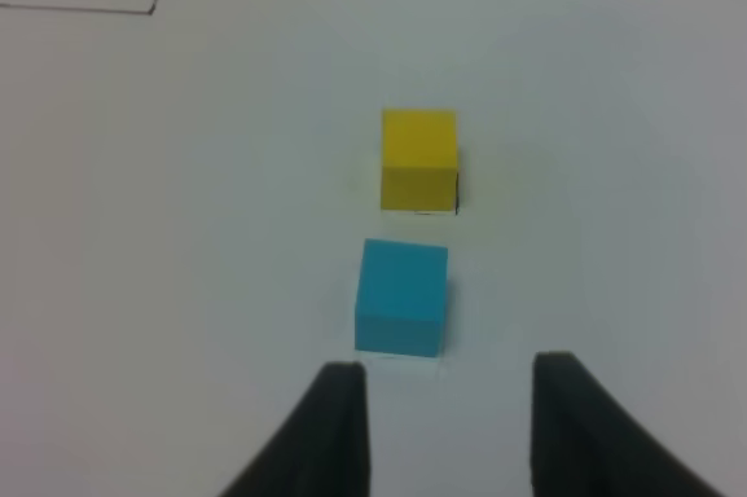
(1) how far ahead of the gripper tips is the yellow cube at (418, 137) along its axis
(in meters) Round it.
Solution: around 0.30 m
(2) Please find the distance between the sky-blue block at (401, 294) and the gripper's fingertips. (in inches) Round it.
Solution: around 10 in
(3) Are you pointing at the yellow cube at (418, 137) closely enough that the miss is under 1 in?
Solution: no
